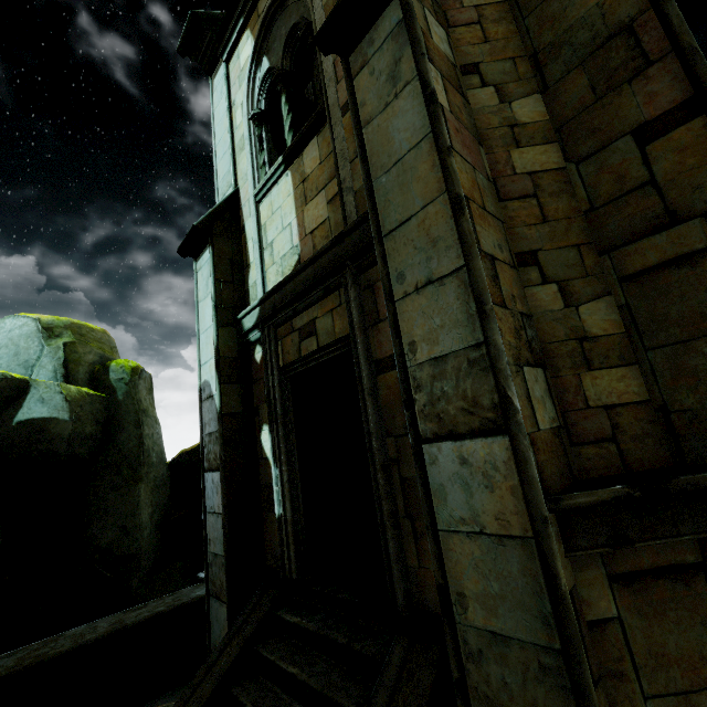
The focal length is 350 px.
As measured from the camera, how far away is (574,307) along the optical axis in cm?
274

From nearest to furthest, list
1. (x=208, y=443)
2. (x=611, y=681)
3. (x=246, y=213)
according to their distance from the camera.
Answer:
(x=611, y=681), (x=208, y=443), (x=246, y=213)

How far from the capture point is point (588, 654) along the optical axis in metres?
1.83

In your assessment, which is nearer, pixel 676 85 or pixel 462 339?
pixel 462 339

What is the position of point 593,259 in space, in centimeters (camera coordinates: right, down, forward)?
(192, -76, 283)

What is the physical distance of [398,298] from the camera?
9.00 feet

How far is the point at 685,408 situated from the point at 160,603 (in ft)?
22.1

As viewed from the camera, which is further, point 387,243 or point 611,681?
point 387,243

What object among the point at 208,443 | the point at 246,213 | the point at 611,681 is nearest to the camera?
the point at 611,681

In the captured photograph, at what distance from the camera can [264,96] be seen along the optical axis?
6.16 meters

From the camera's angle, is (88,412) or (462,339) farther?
(88,412)

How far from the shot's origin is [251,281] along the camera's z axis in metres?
5.79

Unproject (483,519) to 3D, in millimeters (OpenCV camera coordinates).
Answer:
(782, 1001, 2129)

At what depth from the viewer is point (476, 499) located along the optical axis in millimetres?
2168

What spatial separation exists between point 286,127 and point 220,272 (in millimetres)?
2433

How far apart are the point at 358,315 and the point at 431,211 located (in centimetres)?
134

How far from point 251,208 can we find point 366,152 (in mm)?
3372

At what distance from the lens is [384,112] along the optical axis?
299cm

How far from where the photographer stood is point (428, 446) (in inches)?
96.6

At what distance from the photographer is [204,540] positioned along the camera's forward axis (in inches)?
202

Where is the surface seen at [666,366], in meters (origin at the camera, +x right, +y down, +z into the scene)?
(2.21, 0.09, 2.49)

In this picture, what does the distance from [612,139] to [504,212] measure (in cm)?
96

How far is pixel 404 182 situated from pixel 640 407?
2.40 metres
